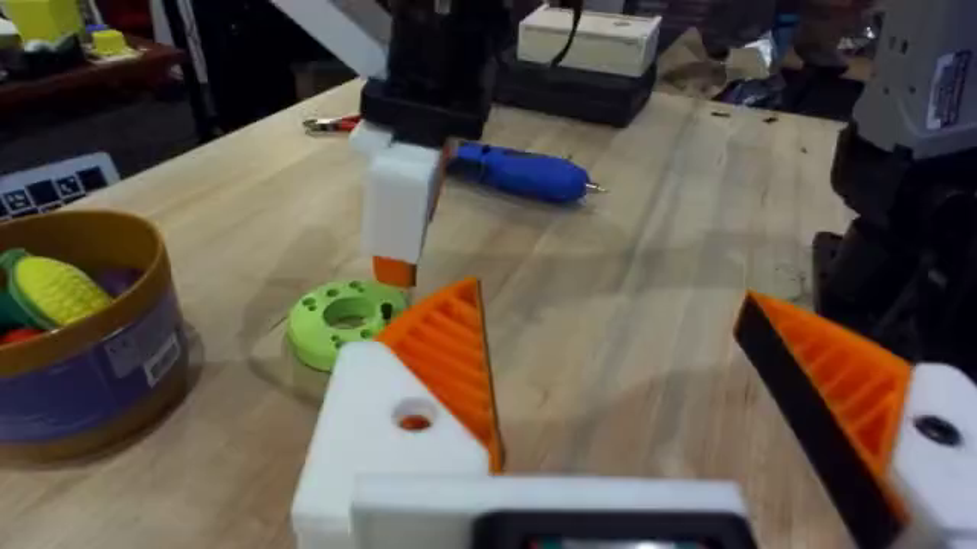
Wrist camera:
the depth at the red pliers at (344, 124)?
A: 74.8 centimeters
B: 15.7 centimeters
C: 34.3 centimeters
A
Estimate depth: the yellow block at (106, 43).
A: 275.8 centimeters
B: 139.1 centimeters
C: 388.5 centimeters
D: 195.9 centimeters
B
